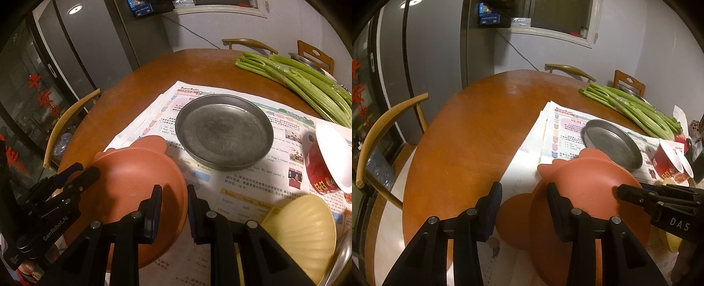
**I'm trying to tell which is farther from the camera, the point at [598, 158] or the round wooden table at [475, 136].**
The round wooden table at [475, 136]

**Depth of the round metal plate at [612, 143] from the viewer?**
Approximately 24.3 cm

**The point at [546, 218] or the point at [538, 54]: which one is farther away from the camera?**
The point at [538, 54]

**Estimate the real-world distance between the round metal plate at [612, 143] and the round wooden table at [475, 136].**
Approximately 26.4 cm

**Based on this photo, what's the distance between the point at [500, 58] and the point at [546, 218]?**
Approximately 139.3 cm

